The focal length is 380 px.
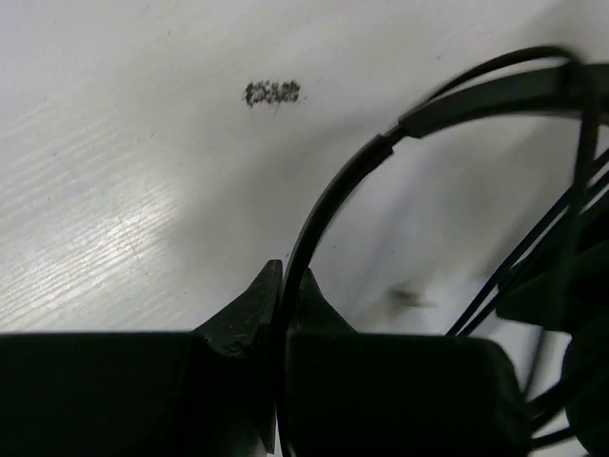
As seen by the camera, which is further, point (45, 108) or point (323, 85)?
point (323, 85)

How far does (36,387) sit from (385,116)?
0.202m

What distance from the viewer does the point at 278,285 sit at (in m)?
0.120

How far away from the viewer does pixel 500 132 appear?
22.6 cm

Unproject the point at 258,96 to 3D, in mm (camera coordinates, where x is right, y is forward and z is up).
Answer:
(-23, 186, 68)

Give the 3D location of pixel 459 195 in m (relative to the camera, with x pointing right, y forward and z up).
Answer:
(0.092, 0.223, 0.022)

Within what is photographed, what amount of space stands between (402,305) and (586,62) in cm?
19.4

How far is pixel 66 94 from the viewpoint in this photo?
164 mm

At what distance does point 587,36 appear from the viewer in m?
0.235

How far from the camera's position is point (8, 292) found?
0.547 ft

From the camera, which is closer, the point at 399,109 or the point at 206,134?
the point at 206,134

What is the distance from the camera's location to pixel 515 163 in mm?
231

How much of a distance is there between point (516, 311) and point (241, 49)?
0.195 metres

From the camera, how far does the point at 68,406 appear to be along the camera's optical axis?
30 mm

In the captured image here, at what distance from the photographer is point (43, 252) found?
0.554 feet

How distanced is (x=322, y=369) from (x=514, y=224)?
0.244 m

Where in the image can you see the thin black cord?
(533,251)
